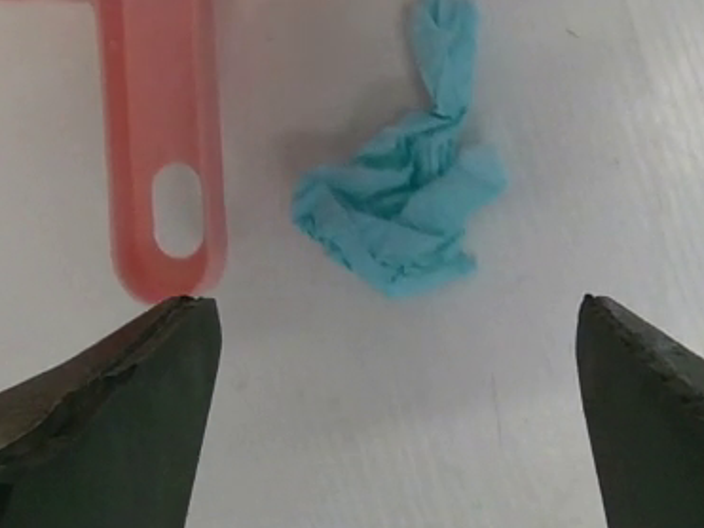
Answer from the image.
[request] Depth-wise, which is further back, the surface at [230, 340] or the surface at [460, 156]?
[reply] The surface at [230, 340]
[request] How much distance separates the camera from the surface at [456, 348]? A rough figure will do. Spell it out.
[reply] Two hundred forty-three millimetres
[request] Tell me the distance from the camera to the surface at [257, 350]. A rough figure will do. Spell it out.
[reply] Two hundred fifty-seven millimetres
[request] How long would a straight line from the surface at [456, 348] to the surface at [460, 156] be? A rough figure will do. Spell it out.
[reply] Fifty-seven millimetres
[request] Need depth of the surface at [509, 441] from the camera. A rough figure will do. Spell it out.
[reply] Two hundred forty-six millimetres
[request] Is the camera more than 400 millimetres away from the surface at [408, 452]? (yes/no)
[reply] No
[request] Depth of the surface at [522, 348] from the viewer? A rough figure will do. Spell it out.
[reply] Two hundred thirty-eight millimetres
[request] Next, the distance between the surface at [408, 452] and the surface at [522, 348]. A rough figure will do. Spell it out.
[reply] Forty-eight millimetres
